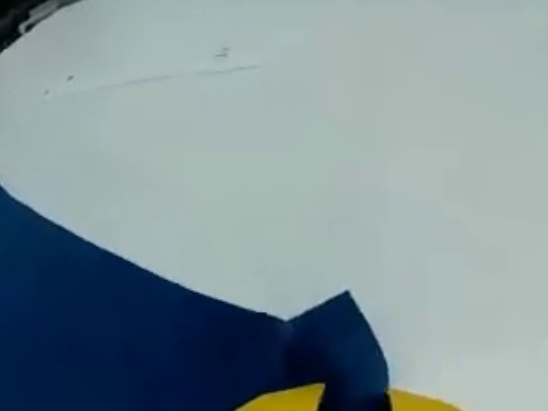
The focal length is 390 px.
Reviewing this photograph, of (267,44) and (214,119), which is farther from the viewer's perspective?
(267,44)

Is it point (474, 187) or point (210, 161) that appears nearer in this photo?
point (474, 187)

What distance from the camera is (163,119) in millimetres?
279

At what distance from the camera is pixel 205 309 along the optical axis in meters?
0.150

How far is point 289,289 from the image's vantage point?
16.2 cm

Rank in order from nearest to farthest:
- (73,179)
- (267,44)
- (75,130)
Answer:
(73,179) < (75,130) < (267,44)

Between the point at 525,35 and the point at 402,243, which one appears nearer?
the point at 402,243

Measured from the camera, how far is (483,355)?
12.3 cm

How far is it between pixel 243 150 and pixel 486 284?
0.512 feet

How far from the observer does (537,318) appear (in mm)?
126

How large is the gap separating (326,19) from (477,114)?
0.724ft

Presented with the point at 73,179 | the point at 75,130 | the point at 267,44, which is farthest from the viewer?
the point at 267,44

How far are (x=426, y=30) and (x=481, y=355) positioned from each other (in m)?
0.316

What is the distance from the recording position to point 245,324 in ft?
0.462

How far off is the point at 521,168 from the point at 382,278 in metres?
0.110

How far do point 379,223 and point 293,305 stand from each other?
5.7 centimetres

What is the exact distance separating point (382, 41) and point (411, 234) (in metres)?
0.224

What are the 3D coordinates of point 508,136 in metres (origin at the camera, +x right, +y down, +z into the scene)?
(0.143, -0.045, 0.204)

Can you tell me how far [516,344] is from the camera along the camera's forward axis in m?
0.122

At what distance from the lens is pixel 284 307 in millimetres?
156

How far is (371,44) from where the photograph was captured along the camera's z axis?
314 mm

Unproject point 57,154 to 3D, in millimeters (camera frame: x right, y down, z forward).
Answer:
(-181, -42, 282)

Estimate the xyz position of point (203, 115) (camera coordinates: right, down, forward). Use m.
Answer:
(-0.052, -0.064, 0.271)
